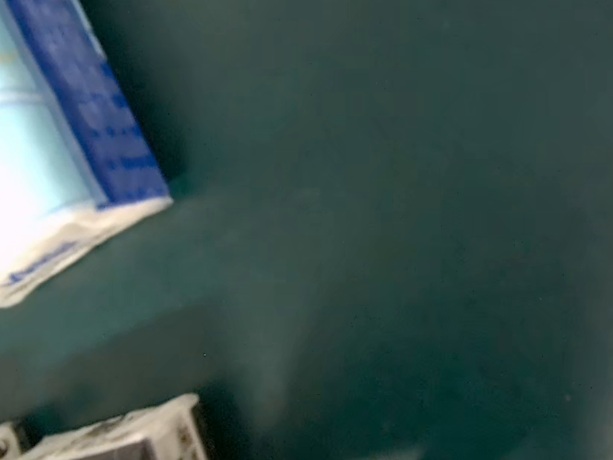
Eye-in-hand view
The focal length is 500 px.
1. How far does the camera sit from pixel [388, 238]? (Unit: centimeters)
9.3 cm.
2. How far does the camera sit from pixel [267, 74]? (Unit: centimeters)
9.6 cm.
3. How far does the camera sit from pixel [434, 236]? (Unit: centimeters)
9.0 cm.
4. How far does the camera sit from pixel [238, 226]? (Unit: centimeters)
10.1 cm.
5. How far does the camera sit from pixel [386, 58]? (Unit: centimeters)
9.0 cm.
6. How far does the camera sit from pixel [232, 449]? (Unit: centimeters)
10.7 cm.
